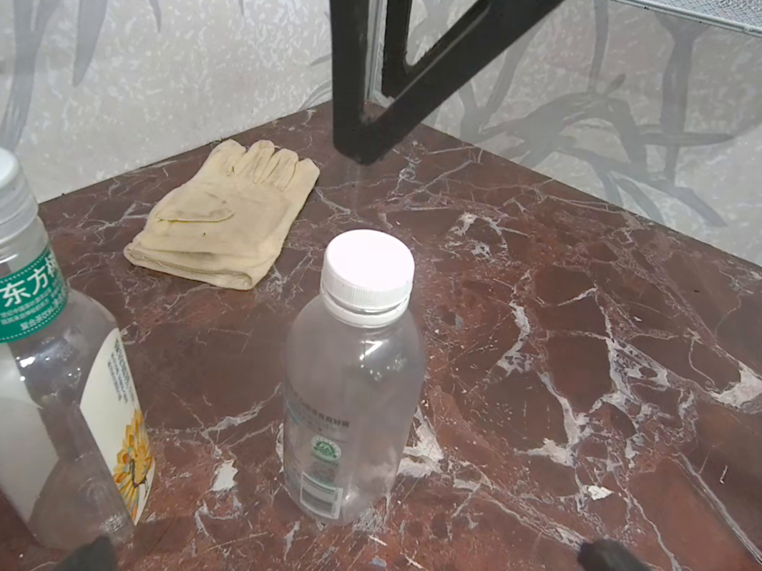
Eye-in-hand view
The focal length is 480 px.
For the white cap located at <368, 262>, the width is 3.8 centimetres.
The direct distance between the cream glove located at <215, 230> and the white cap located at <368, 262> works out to 32.2 centimetres.
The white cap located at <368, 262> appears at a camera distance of 20.5 centimetres.
